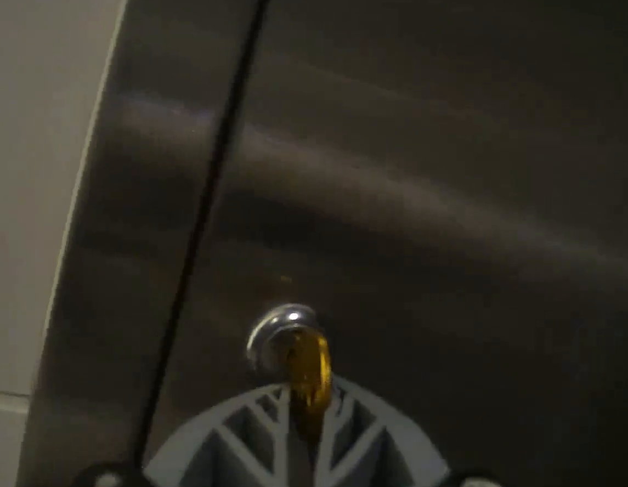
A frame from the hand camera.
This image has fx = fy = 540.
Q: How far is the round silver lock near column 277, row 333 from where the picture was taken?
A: 114 mm.
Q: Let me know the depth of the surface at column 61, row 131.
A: 88 mm.
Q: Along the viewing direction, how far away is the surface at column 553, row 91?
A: 120 mm.
